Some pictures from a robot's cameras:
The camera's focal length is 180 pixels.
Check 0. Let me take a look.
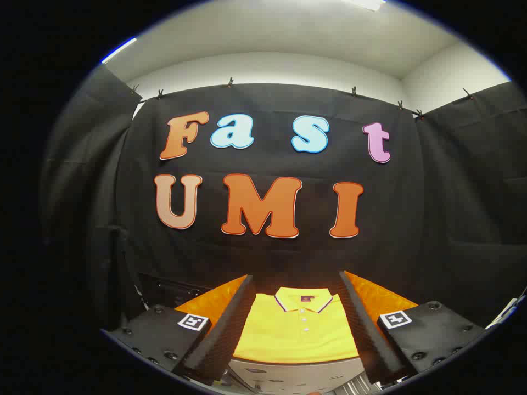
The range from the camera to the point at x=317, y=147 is 849 mm.
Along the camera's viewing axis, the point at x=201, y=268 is 849 mm out.
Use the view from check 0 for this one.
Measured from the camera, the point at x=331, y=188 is 820 mm away.
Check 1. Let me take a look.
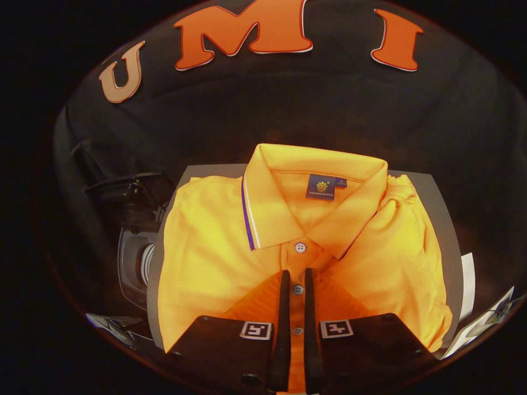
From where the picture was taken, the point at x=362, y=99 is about 380 mm away.
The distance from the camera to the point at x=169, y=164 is 736 mm.
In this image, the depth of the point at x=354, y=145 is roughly 533 mm.
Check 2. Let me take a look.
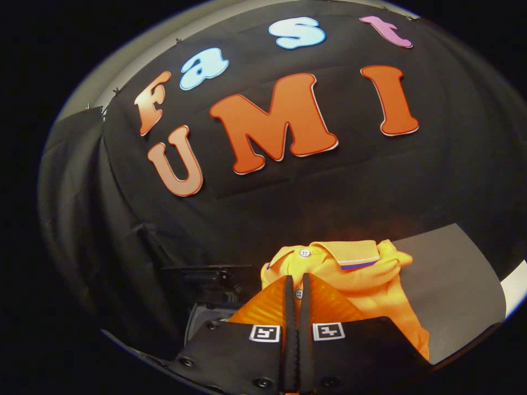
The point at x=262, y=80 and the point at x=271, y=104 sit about 113 mm from each other.
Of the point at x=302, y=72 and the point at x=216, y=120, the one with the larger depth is the point at x=216, y=120.
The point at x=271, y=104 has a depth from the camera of 505 mm.
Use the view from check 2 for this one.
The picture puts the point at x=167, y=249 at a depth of 900 mm.
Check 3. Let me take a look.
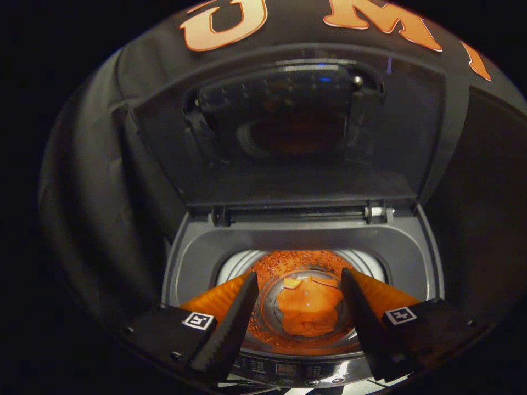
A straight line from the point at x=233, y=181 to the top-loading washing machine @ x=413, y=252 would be 261 mm long.
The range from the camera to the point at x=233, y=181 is 236 mm.
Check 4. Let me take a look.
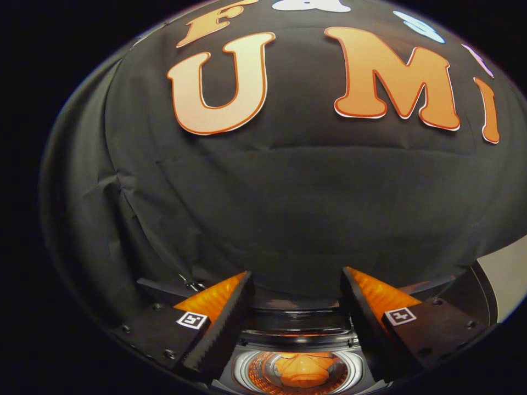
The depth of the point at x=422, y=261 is 427 mm.
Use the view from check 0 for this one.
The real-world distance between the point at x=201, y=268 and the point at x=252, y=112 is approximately 1024 mm.
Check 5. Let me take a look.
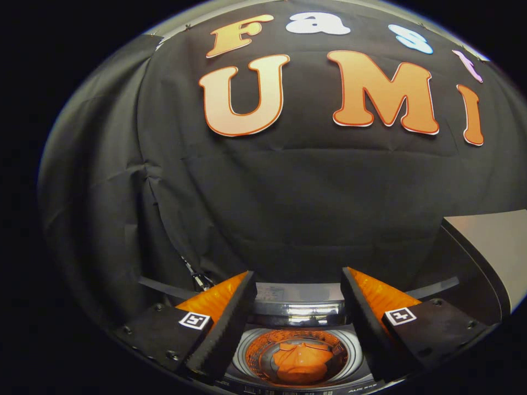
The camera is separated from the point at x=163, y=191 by 623 mm.
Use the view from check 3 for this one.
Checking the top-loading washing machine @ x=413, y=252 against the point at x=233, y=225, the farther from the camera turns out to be the point at x=233, y=225.
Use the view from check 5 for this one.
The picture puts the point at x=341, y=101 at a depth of 410 mm.
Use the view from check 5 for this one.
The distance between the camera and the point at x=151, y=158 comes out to 569 mm.
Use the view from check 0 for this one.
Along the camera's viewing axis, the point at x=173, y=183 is 887 mm out.
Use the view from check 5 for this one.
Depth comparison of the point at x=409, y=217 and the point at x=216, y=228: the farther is the point at x=216, y=228.
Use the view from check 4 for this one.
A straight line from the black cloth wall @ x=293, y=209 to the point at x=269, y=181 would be 106 mm long.
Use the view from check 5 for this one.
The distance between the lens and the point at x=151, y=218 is 612 mm.
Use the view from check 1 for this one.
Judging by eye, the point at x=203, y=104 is 470 mm from the camera.
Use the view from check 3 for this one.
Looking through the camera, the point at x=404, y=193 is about 189 mm away.
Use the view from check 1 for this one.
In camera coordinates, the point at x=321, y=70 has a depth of 328 mm.
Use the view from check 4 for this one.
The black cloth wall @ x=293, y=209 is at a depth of 473 mm.
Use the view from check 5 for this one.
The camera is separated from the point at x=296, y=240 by 628 mm.
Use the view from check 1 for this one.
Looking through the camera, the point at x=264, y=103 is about 455 mm away.
